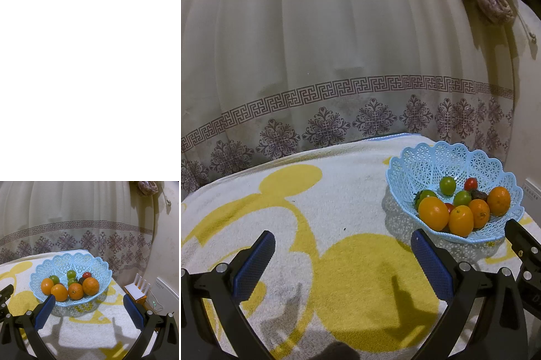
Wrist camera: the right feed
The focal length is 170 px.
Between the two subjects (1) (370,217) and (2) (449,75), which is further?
(2) (449,75)

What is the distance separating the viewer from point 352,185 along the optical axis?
308 mm

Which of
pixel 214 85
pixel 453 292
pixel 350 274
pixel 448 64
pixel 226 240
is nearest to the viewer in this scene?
pixel 453 292

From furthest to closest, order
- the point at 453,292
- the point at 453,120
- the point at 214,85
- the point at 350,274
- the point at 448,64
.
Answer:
the point at 453,120 > the point at 448,64 > the point at 214,85 > the point at 350,274 > the point at 453,292

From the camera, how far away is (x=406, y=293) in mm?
145

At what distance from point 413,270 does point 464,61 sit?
616 millimetres

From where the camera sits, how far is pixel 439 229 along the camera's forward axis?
7.00 inches

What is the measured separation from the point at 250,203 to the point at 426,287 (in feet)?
1.090

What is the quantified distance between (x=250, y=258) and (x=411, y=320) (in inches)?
6.08

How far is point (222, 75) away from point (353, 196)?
480 millimetres

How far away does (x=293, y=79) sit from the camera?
0.376 metres

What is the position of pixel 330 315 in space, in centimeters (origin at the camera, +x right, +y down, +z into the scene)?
(-2.7, 14.0, 13.2)

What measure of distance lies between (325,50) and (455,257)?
52.8cm

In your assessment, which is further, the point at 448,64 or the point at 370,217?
the point at 448,64

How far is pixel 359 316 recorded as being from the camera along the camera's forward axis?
0.130 meters

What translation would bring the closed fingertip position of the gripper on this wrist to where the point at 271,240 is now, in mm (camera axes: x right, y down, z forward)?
(-45, 4, -32)

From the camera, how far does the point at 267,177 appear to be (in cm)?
37.3

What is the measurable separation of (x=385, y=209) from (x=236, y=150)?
17.99 inches

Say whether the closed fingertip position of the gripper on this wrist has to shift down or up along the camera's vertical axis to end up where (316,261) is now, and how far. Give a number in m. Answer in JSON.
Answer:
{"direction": "down", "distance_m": 0.066}

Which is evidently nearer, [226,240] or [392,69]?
[226,240]

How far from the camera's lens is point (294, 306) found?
5.47 inches

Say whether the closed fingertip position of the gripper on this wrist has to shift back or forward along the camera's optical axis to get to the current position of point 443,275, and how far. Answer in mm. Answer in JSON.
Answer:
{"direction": "back", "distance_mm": 62}

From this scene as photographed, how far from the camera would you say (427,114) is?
1.780 feet

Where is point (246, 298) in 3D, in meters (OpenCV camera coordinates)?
(-0.056, 0.060, 0.055)

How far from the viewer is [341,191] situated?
0.300 meters

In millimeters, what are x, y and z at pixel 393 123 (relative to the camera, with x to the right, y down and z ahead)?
(114, -190, 543)

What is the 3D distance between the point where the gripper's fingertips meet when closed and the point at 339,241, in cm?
9.8
